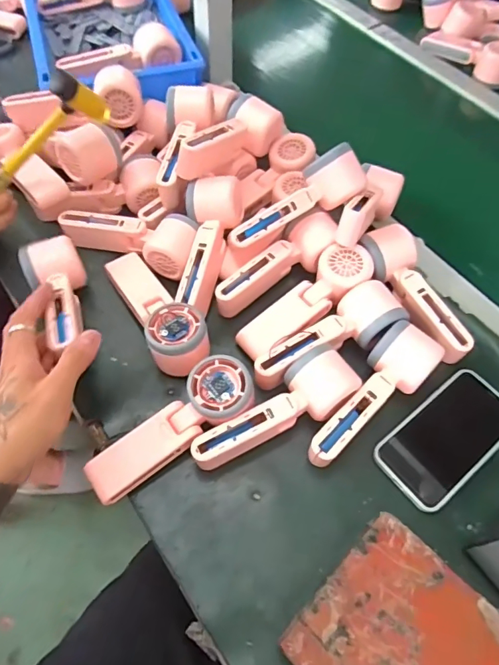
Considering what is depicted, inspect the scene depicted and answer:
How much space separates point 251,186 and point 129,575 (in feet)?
1.664

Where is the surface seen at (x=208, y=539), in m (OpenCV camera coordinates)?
(-0.035, 0.178, 0.401)

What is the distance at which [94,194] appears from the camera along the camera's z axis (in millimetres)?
553

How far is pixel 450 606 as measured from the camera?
34.4cm

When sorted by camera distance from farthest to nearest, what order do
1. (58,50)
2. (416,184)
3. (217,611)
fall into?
(416,184) → (58,50) → (217,611)

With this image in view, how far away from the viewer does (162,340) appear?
44.3cm

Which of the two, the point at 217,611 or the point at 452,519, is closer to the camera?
the point at 217,611

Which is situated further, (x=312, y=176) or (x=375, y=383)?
(x=312, y=176)

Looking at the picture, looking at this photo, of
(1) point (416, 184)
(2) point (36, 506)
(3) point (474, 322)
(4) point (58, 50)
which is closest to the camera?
(3) point (474, 322)

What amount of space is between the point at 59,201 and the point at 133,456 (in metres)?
0.308

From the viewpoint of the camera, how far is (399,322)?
17.95 inches

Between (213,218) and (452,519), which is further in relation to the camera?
(213,218)

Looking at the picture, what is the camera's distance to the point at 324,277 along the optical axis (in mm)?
496

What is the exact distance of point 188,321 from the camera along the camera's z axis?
45.4 cm

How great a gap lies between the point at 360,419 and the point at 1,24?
0.845 metres

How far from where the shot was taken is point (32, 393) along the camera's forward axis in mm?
356

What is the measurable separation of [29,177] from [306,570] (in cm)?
48.7

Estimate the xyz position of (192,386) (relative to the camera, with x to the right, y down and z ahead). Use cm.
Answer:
(-5.2, 4.9, 42.0)

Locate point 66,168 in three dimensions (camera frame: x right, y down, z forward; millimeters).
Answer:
(-212, -190, 540)

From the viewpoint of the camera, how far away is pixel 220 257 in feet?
1.713

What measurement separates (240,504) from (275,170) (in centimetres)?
40.0

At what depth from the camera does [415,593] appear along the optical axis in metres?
0.349

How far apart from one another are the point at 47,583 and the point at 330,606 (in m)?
0.891
